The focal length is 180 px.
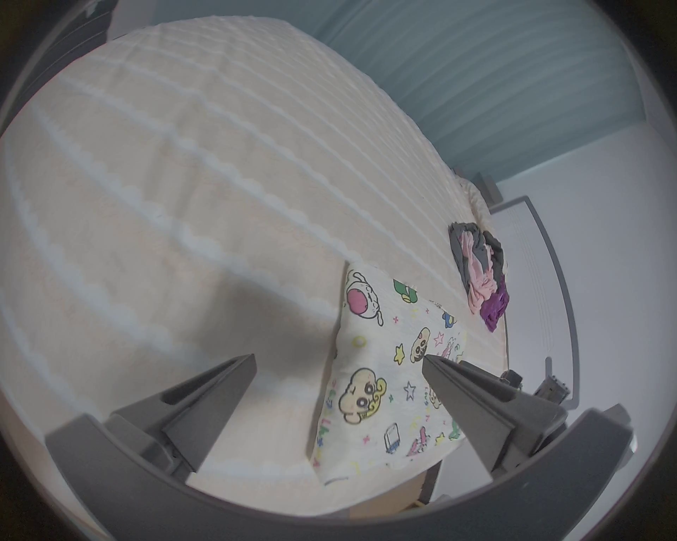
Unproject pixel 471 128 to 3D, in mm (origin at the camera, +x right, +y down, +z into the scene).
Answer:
(968, -1027, 914)

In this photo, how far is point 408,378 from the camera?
17.5 centimetres

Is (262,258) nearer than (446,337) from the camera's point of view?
Yes

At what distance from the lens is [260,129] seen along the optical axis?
7.30 inches

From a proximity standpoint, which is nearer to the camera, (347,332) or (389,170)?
(347,332)

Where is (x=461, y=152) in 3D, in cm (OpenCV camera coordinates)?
(97.5, -93.9, 111.5)

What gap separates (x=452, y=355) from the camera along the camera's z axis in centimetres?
26.4

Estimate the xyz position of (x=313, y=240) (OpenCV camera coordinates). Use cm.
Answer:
(-2.5, -3.3, 19.3)

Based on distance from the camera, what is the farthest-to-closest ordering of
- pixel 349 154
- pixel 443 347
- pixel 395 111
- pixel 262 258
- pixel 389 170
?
pixel 395 111 > pixel 389 170 > pixel 349 154 > pixel 443 347 > pixel 262 258

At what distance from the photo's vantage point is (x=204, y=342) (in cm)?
10.8

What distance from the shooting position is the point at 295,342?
0.493 ft

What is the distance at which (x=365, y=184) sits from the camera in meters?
0.287

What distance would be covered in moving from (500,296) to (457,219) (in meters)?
0.341

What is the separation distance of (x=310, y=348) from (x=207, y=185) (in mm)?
177

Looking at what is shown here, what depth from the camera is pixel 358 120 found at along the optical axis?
1.187 ft

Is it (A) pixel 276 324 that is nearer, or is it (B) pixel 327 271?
(A) pixel 276 324

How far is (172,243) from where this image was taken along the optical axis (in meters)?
0.110

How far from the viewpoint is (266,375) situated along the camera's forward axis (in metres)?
0.127

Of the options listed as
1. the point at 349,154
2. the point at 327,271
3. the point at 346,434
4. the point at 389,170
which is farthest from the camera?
the point at 389,170

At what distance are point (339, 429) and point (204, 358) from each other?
112 millimetres

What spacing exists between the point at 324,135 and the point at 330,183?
110mm

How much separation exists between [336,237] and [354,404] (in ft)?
0.559

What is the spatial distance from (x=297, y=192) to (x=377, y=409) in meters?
0.231
